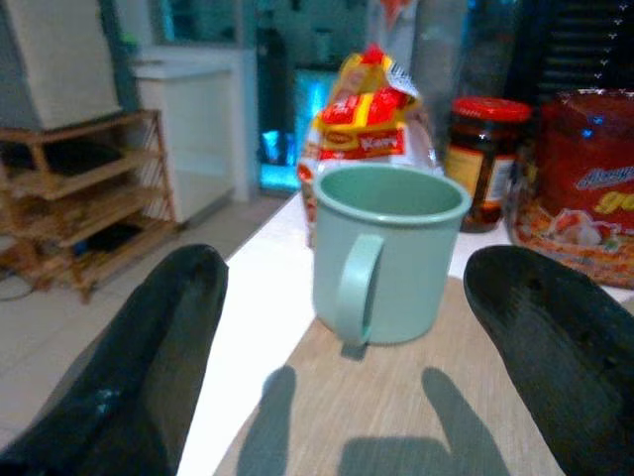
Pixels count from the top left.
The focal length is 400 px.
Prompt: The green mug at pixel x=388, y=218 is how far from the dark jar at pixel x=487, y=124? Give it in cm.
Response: The distance from the dark jar at pixel x=487, y=124 to the green mug at pixel x=388, y=218 is 18 cm.

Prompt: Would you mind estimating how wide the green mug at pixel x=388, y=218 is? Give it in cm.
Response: Edge to edge, the green mug at pixel x=388, y=218 spans 7 cm.

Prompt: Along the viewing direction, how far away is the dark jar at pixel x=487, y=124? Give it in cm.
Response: In camera coordinates, the dark jar at pixel x=487, y=124 has a depth of 31 cm.

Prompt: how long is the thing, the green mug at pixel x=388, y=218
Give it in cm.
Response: The maximum extent of the green mug at pixel x=388, y=218 is roughly 10 cm.

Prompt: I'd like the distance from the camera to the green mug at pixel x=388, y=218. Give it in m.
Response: The green mug at pixel x=388, y=218 appears at a camera distance of 0.18 m.

